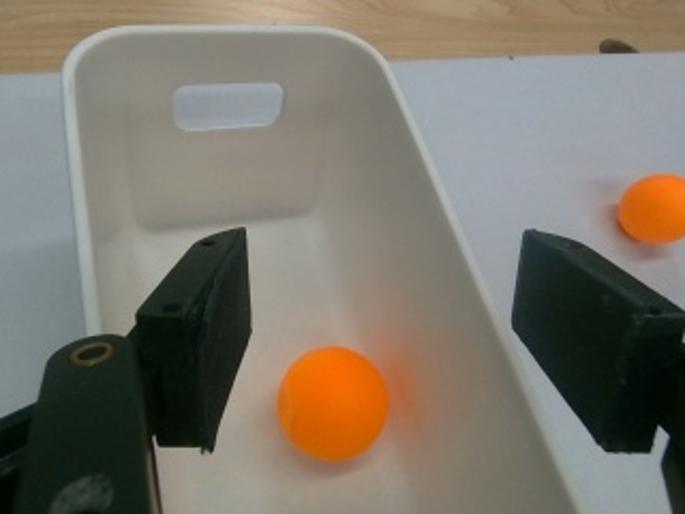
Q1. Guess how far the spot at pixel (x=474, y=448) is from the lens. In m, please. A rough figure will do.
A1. 0.14 m, roughly.

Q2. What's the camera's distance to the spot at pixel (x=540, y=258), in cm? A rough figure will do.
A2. Roughly 10 cm from the viewpoint.

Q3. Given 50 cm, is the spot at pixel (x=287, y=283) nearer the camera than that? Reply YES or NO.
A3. YES

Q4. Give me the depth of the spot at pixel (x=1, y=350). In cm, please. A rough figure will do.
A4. Close to 18 cm.

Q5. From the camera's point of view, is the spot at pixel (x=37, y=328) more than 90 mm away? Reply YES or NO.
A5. YES

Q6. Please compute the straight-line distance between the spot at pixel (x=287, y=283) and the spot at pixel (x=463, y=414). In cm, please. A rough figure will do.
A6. My estimate is 10 cm.

